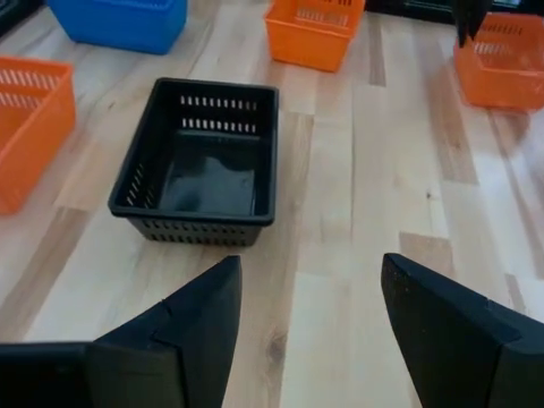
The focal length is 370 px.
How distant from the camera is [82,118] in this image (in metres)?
0.38

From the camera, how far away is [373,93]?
1.499 ft

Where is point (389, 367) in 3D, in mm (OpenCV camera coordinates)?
(81, 114, 251)

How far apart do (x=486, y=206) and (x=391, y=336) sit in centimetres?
17.7

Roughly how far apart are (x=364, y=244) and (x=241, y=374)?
14.6cm

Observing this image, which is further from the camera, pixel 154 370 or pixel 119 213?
pixel 119 213

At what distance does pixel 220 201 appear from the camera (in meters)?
0.32

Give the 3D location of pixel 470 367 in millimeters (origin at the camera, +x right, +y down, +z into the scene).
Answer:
(36, 29, 64)

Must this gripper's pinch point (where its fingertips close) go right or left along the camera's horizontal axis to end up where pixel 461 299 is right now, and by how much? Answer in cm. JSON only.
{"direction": "right", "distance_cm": 2.7}

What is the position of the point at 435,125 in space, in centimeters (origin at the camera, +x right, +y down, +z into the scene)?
(19.2, -9.2, 42.7)

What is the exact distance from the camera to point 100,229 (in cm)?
30.1

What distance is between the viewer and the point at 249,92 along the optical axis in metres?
0.34

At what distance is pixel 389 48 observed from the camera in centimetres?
53.4

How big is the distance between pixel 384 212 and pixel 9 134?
365 millimetres

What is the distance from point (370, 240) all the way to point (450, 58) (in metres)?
0.37

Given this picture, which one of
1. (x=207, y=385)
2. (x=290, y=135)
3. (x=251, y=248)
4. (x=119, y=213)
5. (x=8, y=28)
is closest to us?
(x=207, y=385)

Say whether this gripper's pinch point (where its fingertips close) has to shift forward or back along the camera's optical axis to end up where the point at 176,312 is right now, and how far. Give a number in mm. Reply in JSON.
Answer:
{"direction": "back", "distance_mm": 39}

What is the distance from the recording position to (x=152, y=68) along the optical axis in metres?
0.45

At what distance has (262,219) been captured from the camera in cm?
24.6

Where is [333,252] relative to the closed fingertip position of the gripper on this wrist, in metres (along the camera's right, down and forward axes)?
(0.040, 0.020, 0.197)

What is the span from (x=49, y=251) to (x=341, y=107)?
0.33m

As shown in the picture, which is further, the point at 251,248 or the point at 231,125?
the point at 231,125

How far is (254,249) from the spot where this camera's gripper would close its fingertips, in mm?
195

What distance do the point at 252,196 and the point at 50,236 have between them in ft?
0.55

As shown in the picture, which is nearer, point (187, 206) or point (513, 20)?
point (187, 206)

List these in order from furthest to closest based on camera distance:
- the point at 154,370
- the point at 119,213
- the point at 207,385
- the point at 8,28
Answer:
the point at 8,28, the point at 119,213, the point at 207,385, the point at 154,370

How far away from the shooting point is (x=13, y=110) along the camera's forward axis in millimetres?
374
